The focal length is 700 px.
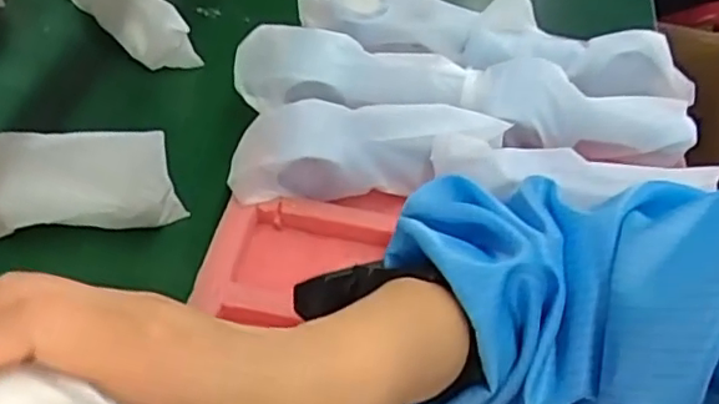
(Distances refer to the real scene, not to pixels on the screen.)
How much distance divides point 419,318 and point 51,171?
288 mm

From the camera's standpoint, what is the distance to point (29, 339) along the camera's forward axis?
0.209m

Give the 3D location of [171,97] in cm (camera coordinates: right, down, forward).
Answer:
(-20.5, -11.3, 74.7)

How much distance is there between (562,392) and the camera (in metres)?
0.347

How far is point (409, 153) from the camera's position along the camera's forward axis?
505 mm

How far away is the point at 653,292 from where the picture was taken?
30.3cm

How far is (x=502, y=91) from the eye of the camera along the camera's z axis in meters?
0.533

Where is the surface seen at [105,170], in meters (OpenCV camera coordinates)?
(-0.177, -0.022, 0.477)

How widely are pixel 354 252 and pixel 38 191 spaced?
0.746 feet

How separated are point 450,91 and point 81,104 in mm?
403

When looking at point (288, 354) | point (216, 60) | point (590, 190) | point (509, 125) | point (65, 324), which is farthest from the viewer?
point (216, 60)

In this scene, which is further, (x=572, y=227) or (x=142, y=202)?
(x=142, y=202)

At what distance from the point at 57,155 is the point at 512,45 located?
14.24 inches

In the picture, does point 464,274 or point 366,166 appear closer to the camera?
point 464,274

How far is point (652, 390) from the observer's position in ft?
0.969

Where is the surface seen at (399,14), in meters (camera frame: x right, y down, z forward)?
(0.035, -0.164, 0.603)

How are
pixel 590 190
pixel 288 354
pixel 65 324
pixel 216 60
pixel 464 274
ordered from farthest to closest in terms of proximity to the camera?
1. pixel 216 60
2. pixel 590 190
3. pixel 464 274
4. pixel 288 354
5. pixel 65 324

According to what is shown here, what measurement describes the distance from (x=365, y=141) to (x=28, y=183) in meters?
0.238

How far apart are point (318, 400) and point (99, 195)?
0.942 ft

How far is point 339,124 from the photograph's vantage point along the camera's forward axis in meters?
0.499

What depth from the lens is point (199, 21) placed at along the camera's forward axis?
2.310 feet

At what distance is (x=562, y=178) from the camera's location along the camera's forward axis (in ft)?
1.556
